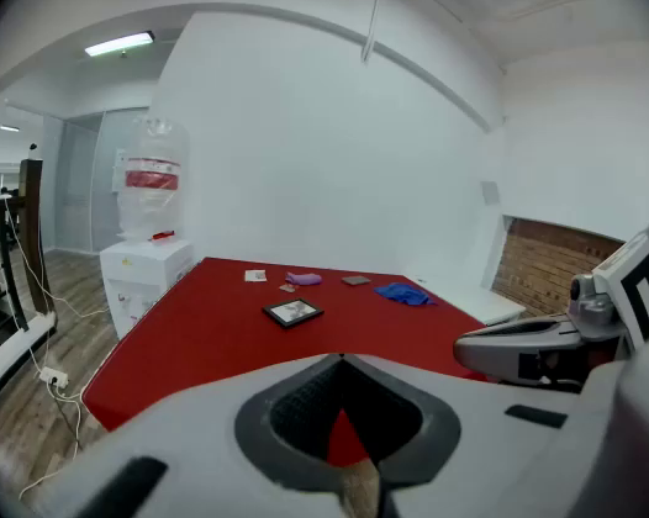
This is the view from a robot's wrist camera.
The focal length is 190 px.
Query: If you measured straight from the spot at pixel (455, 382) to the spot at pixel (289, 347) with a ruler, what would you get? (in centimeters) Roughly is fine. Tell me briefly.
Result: Just about 41 cm.
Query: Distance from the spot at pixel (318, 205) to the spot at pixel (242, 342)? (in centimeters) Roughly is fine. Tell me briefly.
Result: Around 74 cm, point to point.
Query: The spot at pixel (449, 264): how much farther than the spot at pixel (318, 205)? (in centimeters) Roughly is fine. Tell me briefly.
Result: 34 cm farther.
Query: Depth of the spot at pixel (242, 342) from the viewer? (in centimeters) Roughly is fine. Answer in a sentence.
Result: That's 39 cm.
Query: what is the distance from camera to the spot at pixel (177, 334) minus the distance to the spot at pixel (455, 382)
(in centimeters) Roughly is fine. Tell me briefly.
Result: Approximately 30 cm.
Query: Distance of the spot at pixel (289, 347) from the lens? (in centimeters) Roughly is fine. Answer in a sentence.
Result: The spot at pixel (289, 347) sits about 41 cm away.
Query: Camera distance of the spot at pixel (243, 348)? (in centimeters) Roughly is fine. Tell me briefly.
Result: Depth: 37 cm.
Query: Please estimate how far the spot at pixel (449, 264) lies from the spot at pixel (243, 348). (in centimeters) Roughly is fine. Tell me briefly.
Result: About 148 cm, straight-line.
